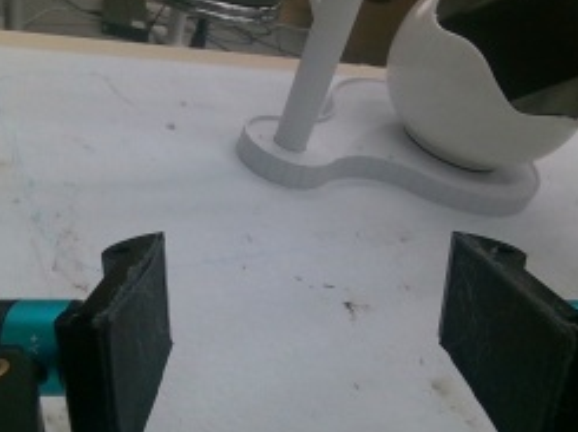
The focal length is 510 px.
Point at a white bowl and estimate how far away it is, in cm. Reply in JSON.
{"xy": [484, 133], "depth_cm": 31.4}
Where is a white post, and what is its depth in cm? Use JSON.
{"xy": [336, 12], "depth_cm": 25.3}
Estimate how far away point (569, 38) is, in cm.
27.4
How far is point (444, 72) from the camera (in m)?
0.31
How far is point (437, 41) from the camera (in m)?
0.30
